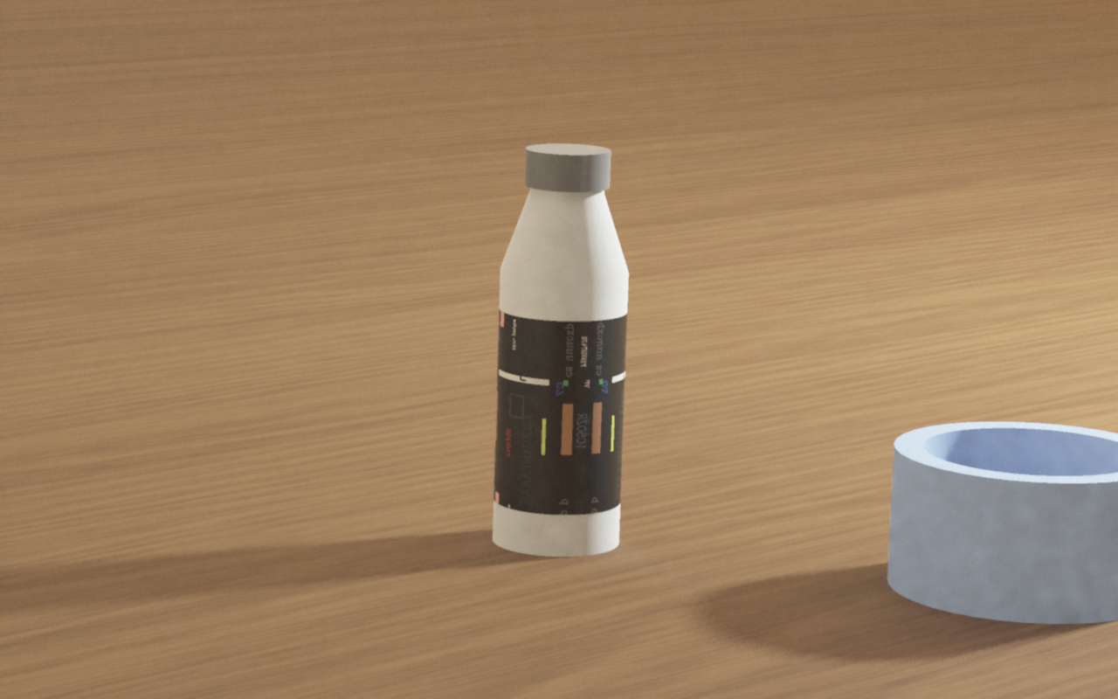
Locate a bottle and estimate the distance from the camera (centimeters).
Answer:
(561, 362), 116.6 centimeters

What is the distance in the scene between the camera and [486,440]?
136.2cm

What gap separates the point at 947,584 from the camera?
3.680 feet

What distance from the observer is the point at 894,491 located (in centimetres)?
114.8

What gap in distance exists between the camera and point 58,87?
2.53 meters

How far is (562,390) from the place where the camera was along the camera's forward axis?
3.831 feet

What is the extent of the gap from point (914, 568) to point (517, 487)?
0.14m

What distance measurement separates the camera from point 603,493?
1.18 metres

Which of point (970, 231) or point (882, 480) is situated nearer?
point (882, 480)

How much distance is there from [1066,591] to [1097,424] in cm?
33.2

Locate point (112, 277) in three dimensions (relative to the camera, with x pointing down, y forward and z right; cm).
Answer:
(-3.7, 171.5, -22.9)

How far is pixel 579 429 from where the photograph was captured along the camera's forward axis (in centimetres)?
117.1

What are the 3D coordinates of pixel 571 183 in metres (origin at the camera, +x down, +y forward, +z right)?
(-0.057, 1.162, 0.004)

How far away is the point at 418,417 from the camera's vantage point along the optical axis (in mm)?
1402

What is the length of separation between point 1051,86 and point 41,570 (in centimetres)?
175.2

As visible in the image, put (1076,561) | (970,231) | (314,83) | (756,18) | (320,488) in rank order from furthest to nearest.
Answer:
(756,18), (314,83), (970,231), (320,488), (1076,561)

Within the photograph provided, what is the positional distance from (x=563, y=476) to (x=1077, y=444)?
182 mm

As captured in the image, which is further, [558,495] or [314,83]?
[314,83]
